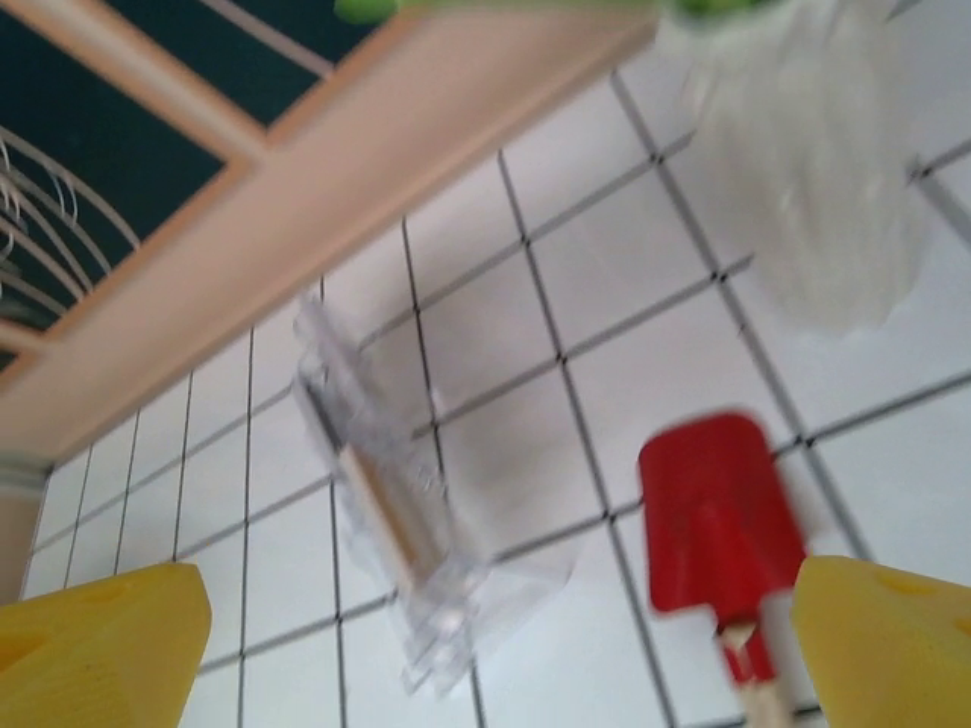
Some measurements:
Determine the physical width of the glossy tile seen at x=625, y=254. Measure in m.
0.091 m, roughly.
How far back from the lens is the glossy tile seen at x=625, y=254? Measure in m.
Somewhere near 0.364 m.
